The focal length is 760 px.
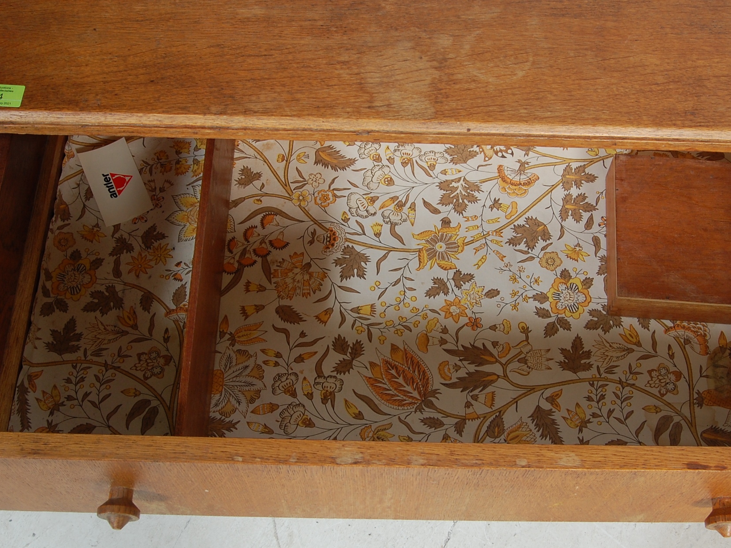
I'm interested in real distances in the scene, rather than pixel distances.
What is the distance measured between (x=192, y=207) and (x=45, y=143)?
212mm

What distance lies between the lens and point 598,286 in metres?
1.07

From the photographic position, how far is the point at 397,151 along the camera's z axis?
1.17 meters

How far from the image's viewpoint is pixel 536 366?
3.35 feet

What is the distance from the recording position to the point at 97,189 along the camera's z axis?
1.10m

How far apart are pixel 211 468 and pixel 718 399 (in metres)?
0.67

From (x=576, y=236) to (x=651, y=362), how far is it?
0.21 metres

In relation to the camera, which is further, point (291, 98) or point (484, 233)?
point (484, 233)

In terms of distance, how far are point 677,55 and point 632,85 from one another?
7 centimetres

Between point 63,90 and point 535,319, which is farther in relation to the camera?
point 535,319

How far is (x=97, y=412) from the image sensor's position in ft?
3.26

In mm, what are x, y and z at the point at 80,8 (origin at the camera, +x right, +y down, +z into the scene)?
(-327, -305, 893)

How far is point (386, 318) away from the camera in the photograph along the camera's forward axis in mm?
1056

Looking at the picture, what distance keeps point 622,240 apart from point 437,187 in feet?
0.92

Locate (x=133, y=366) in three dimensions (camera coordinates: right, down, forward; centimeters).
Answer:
(-31, 12, 102)

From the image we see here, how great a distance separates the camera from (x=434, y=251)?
43.1 inches

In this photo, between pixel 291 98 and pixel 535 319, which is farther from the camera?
pixel 535 319

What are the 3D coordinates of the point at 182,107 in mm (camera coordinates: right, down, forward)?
(-197, -180, 834)

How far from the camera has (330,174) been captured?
1154 millimetres

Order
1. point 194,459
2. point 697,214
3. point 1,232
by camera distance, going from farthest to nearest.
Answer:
point 697,214 > point 1,232 > point 194,459

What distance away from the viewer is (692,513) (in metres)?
0.90

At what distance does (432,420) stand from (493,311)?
0.18 metres

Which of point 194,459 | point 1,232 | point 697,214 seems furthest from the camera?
point 697,214
